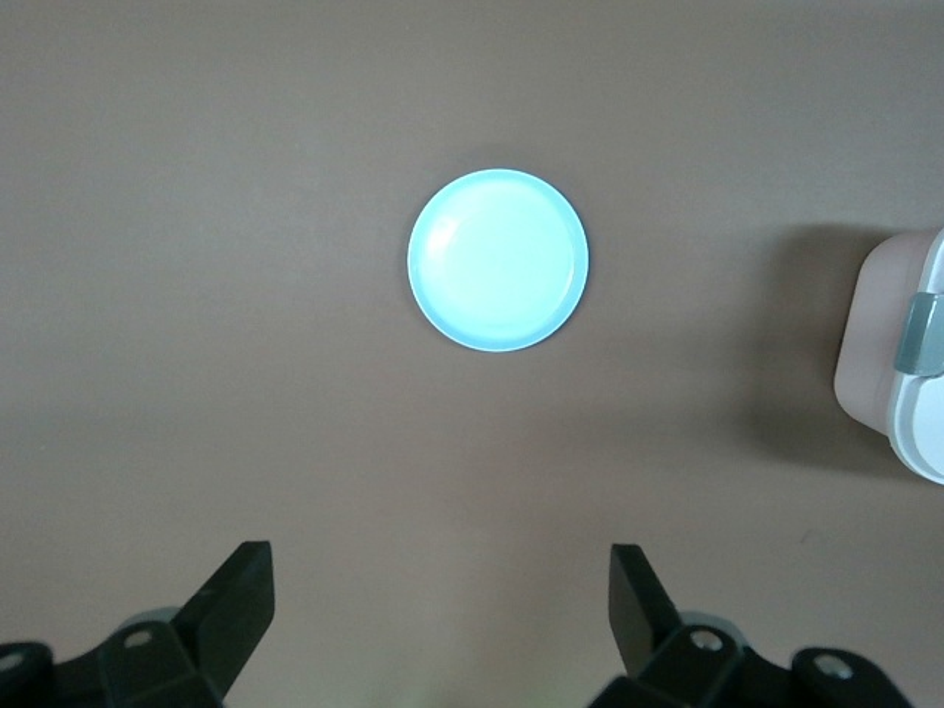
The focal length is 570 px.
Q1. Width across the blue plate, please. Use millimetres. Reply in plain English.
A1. 186 millimetres or so.

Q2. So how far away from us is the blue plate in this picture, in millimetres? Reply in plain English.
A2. It's 600 millimetres away.

